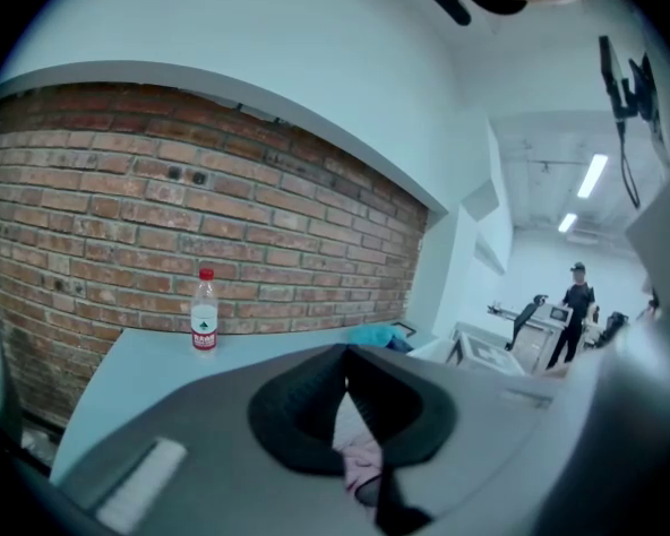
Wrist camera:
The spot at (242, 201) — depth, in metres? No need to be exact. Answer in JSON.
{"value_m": 0.43}
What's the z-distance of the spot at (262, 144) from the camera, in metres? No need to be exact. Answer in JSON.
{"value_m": 0.41}
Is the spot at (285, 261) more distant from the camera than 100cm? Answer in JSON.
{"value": false}
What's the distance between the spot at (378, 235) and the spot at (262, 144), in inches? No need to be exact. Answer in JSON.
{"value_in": 22}
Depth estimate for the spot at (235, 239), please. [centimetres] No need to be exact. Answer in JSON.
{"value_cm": 44}
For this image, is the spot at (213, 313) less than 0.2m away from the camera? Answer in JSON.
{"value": false}
